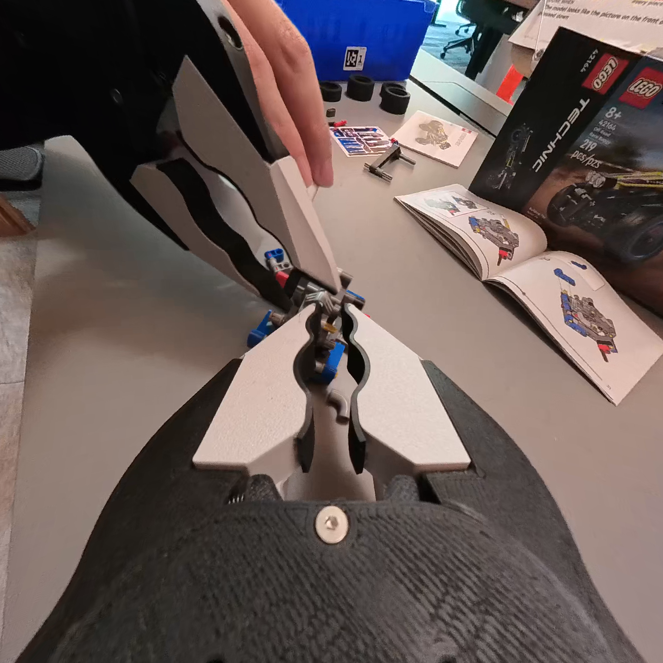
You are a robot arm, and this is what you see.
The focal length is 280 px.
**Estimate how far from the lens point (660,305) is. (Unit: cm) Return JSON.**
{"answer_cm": 25.9}

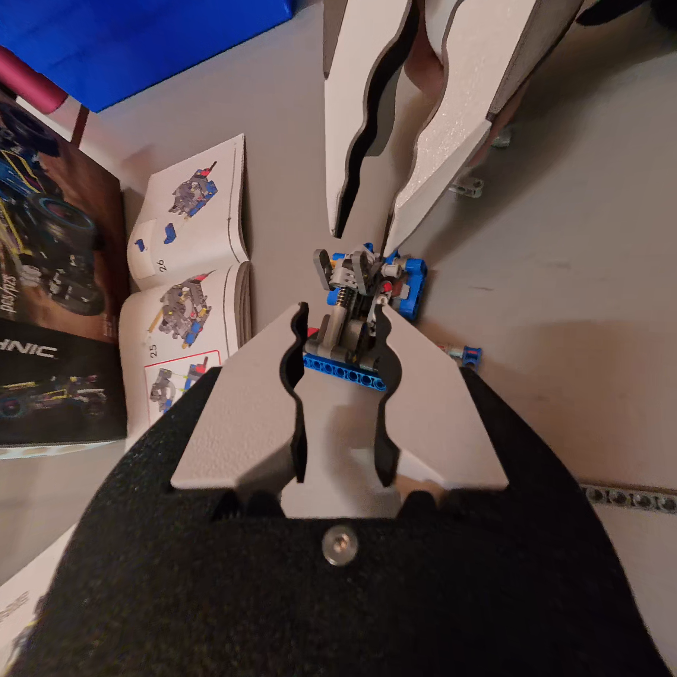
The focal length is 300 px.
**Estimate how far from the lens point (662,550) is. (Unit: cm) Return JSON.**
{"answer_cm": 12.0}

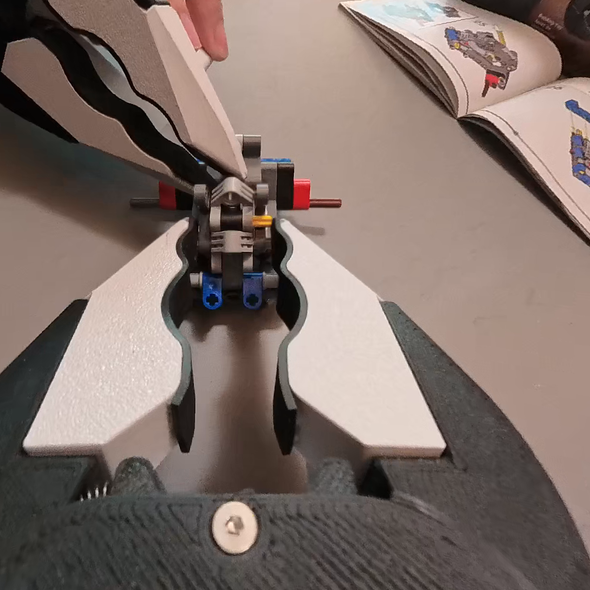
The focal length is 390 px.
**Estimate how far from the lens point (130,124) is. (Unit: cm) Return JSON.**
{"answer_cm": 13.7}

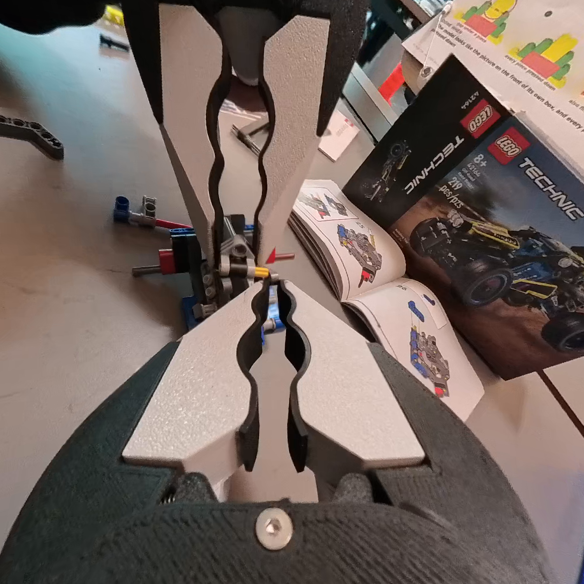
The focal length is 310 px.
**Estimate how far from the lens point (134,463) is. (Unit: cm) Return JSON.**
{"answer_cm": 5.9}

